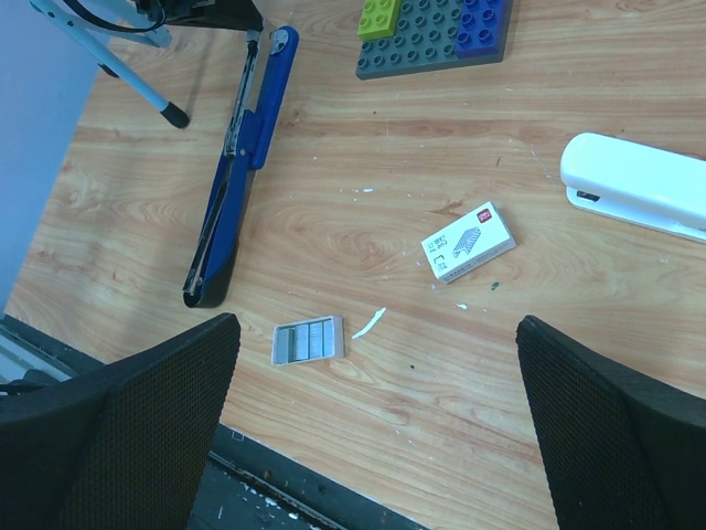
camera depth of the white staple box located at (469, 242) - 299mm
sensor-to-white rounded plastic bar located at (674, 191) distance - 216mm
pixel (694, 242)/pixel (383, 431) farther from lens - pixel (383, 431)
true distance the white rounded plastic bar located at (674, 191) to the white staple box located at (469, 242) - 118mm
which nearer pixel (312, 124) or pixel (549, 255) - pixel (549, 255)
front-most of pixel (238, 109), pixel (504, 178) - pixel (504, 178)
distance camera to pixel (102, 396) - 86mm
